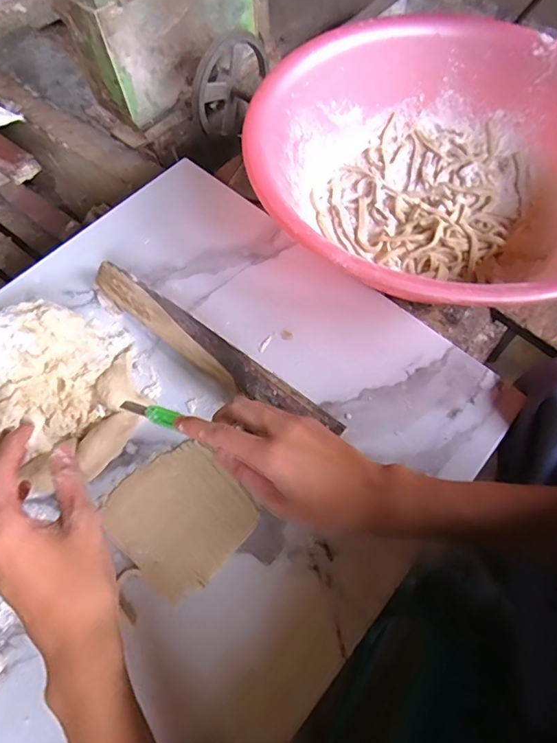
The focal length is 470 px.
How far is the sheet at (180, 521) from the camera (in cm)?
39.3
